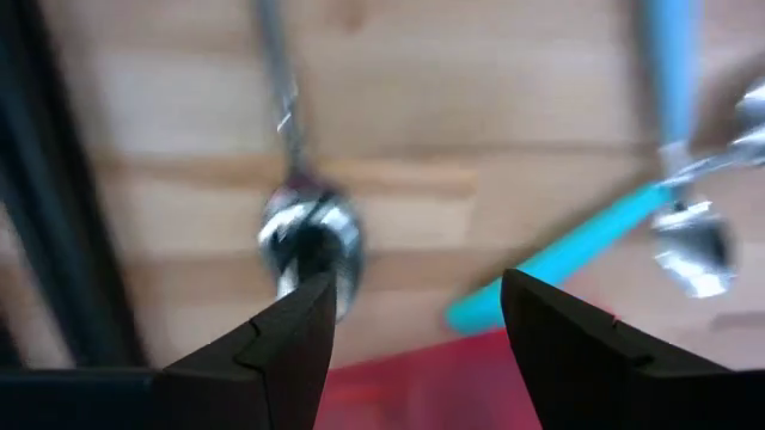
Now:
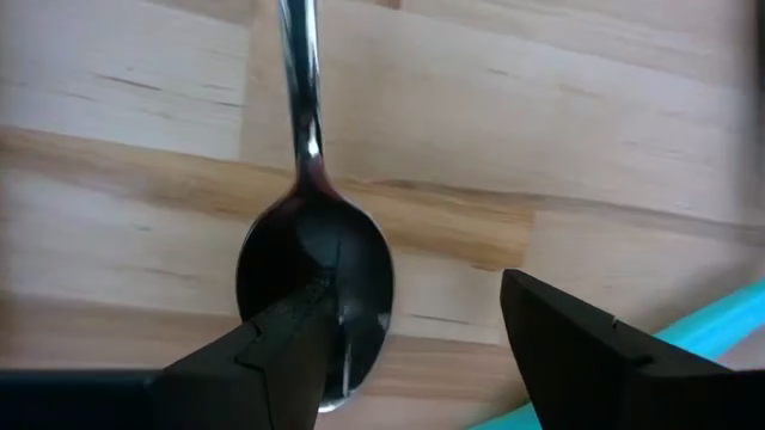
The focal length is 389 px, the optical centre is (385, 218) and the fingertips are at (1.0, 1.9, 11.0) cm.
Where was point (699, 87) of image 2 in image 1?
[595, 57]
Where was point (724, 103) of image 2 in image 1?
[614, 61]
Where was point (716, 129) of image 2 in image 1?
[610, 77]
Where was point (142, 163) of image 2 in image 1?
[207, 165]
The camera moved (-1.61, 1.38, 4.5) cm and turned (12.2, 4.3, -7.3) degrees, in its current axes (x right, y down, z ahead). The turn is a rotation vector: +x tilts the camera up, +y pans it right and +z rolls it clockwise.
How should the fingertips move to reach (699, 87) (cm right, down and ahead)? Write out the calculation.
Match in image 1: (595, 57)
Lens distortion: small
Without the rotation = (595, 57) rotated by (-12.2, -4.3, 7.3) degrees = (561, 174)
Shift in x = 561 - 699 = -138 px
Pixels from centre = 561 - 385 = 176 px
Depth = (focal length * move right - pixels from centre * move ahead) / shift = (389 * (-1.61) - 176 * 4.5) / (-138) = (-626.29 - 792) / (-138) = -1418.29 / (-138) = 10.3 cm
Right of the camera ~ 8.5 cm
Down from the camera ~ -3.5 cm
Offset = (right, down, depth) - fingertips = (8.5, -3.5, 10.3) - (1.0, 1.9, 11.0) = (7.5, -5.4, -0.7) cm
Between the fingers? no
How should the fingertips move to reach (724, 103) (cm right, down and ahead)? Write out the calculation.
Match in image 1: (614, 61)
Lens distortion: small
Without the rotation = (614, 61) rotated by (-12.2, -4.3, 7.3) degrees = (577, 180)
Shift in x = 577 - 724 = -147 px
Pixels from centre = 577 - 385 = 192 px
Depth = (focal length * move right - pixels from centre * move ahead) / shift = (389 * (-1.61) - 192 * 4.5) / (-147) = (-626.29 - 864) / (-147) = -1490.29 / (-147) = 10.1 cm
Right of the camera = (x - centre x) * depth / focal length = (724 - 385) * 10.1 / 389 = 8.8 cm
Down from the camera = (y - centre y) * depth / focal length = (103 - 218) * 10.1 / 389 = -3.0 cm
Offset = (right, down, depth) - fingertips = (8.8, -3.0, 10.1) - (1.0, 1.9, 11.0) = (7.8, -4.9, -0.9) cm
Between the fingers? no
